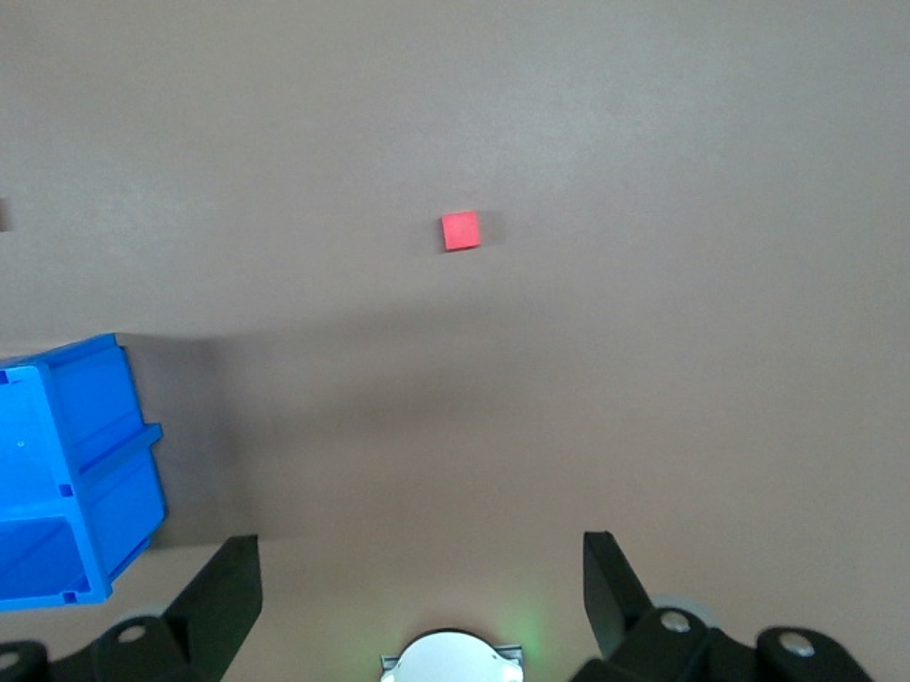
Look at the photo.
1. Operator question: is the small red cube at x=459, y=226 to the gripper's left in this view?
no
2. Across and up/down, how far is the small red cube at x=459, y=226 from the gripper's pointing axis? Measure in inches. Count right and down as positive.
[0.6, -5.2]
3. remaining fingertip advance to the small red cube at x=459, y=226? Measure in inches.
16.3
